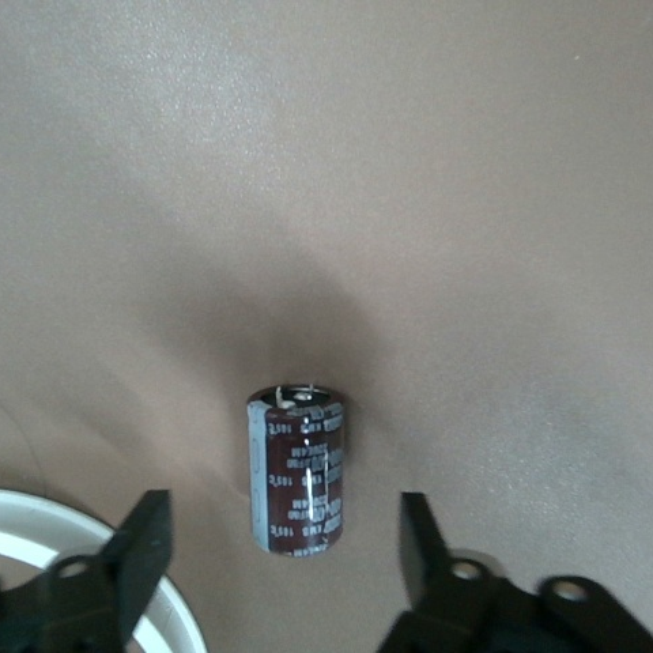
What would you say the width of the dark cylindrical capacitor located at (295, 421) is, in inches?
1.1
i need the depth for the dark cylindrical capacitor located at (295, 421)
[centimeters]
15.4
